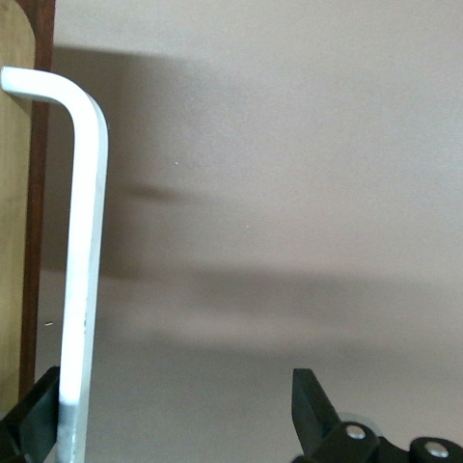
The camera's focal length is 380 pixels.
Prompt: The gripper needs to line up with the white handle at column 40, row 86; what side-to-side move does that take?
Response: 4.3cm to the left

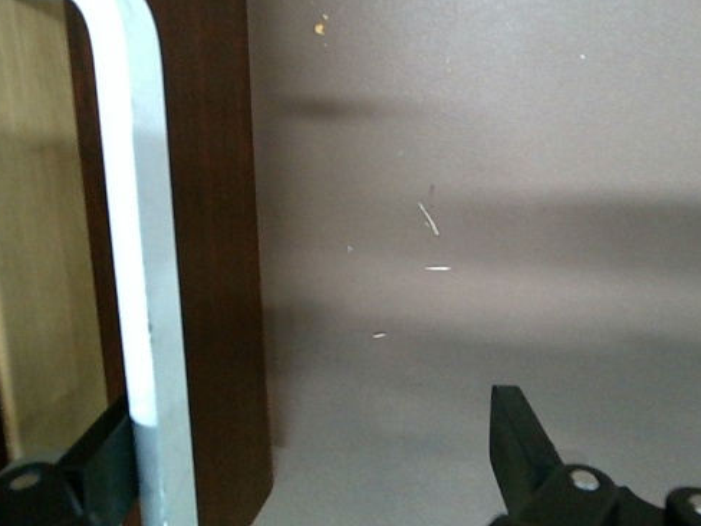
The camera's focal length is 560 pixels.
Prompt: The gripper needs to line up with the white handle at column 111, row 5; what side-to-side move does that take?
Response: 4.3cm to the left

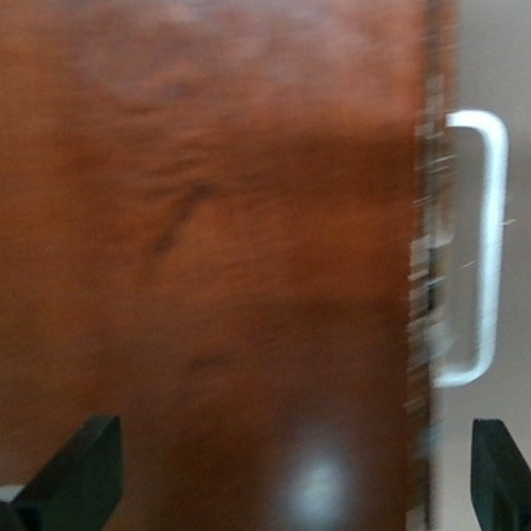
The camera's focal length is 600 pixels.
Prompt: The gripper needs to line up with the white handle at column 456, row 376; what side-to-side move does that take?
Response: 11.9cm to the right

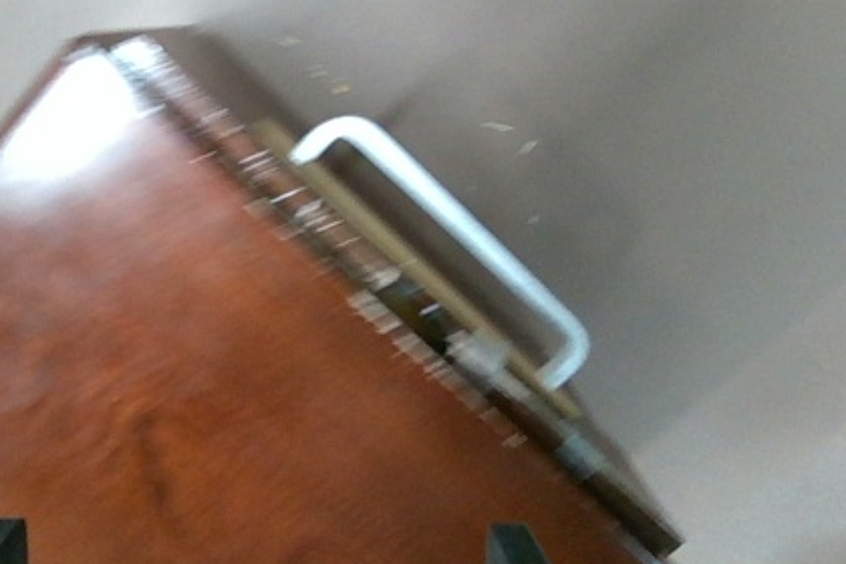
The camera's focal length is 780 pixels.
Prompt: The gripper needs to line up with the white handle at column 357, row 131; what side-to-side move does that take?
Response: 3.2cm to the right

